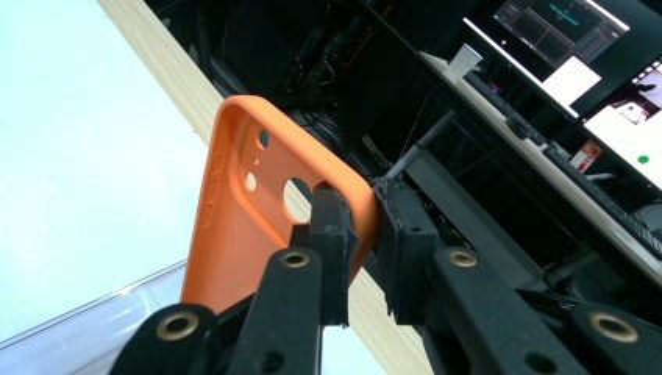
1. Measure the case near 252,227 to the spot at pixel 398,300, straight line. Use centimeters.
7.7
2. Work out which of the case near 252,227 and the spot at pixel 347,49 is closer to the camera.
case near 252,227
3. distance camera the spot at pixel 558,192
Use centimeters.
78.7
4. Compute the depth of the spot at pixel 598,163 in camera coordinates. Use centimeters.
119.6
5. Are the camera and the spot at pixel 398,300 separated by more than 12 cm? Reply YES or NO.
NO
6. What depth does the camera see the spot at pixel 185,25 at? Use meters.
1.408
